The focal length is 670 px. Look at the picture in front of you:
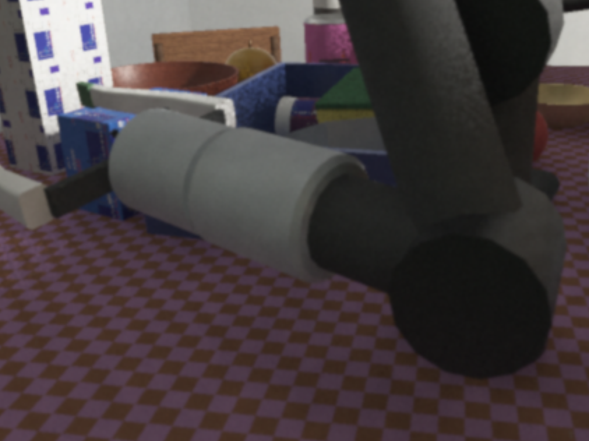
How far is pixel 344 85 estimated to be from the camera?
1.967ft

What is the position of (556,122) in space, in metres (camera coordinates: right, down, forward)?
(0.280, -0.105, 0.697)

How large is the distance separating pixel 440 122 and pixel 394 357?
157 millimetres

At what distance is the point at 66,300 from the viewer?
42.9 cm

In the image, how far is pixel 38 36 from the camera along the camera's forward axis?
606 mm

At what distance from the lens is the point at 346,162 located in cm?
29.0

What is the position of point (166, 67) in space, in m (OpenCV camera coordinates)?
(-0.161, -0.195, 0.857)

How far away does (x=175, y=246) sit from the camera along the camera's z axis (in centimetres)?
49.3

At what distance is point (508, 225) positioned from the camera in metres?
0.230

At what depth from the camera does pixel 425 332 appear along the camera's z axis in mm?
242

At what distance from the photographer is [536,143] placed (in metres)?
0.579

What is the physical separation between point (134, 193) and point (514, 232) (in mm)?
194

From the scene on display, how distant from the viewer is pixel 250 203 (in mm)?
289

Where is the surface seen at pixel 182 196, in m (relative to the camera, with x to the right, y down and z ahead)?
(-0.052, -0.012, 0.317)
